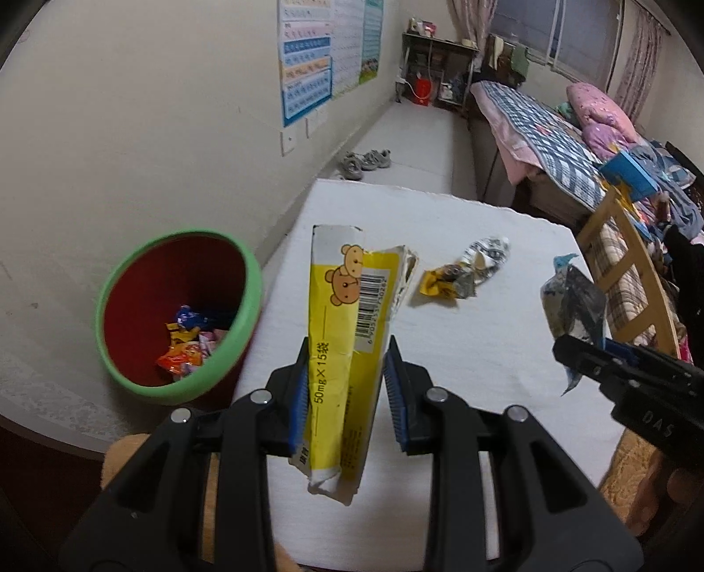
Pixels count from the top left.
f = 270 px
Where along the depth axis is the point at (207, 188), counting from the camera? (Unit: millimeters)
530 mm

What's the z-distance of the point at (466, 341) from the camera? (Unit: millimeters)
291 mm

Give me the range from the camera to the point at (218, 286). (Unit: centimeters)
40.8 cm

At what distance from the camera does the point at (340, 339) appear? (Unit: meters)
0.098 m

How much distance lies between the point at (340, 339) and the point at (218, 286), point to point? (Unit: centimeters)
37.8 cm

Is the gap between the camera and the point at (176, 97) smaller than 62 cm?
yes

